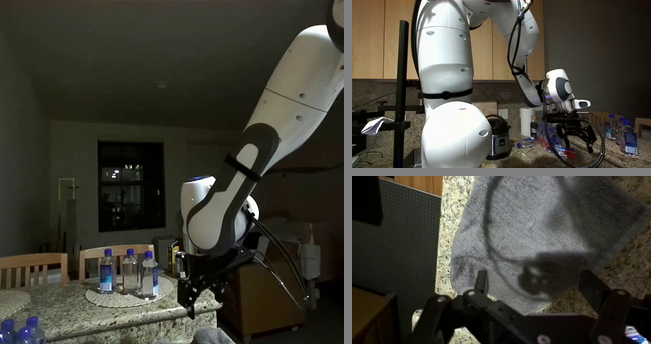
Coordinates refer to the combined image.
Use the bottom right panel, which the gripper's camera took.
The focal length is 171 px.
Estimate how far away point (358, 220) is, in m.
1.422
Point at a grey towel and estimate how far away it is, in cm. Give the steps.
Location: (529, 222)
Opposite edges: (453, 244), (625, 244)
Size in the image = 625 - 453 = 172 px
True size: about 38.1 cm
Depth = focal length * true size / size in the image = 171 * 38.1 / 172 = 37.9 cm
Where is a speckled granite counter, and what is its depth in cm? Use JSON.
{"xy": [447, 229], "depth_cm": 40.7}
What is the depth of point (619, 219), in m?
0.333
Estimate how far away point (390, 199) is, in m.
1.287
